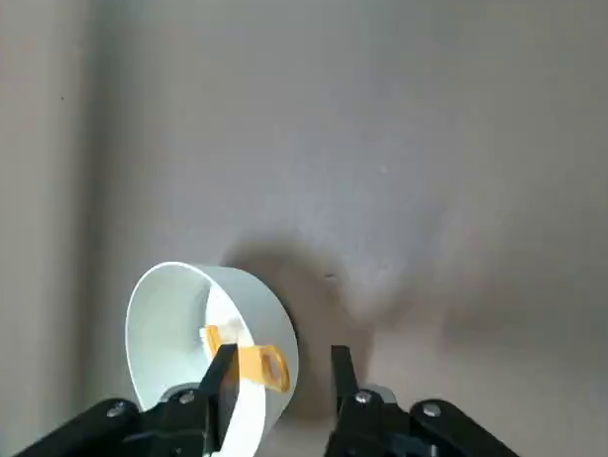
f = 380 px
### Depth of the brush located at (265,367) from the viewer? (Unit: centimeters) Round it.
17

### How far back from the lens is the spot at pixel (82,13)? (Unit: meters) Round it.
0.33

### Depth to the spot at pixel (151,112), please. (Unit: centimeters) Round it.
28

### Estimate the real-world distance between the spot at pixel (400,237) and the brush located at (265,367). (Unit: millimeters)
87

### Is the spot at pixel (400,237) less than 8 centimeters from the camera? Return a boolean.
False

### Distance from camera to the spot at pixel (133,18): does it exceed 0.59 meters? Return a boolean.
False

